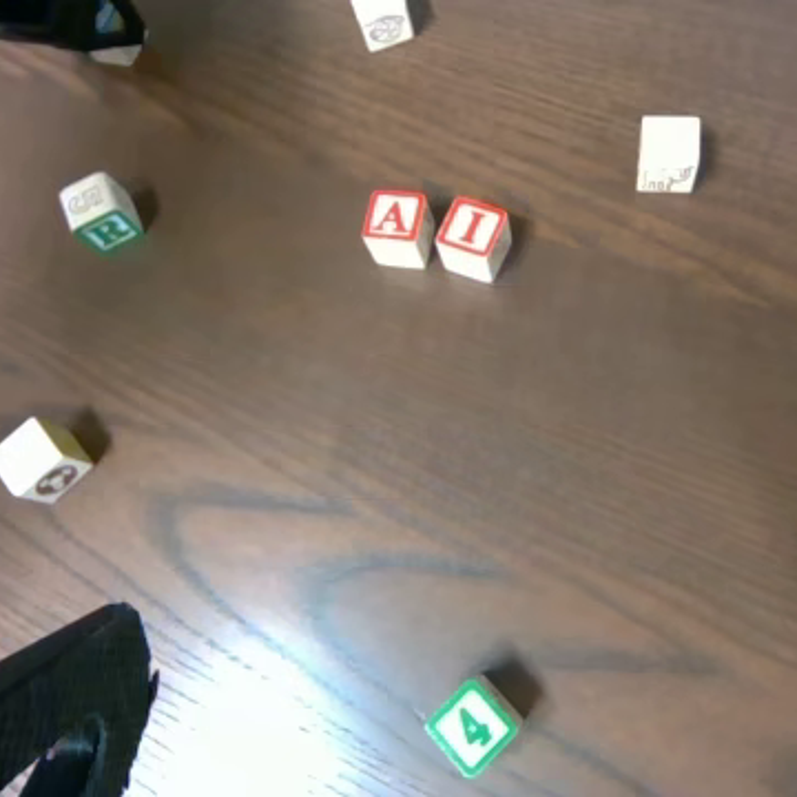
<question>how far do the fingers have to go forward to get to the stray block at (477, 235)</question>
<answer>12 in</answer>
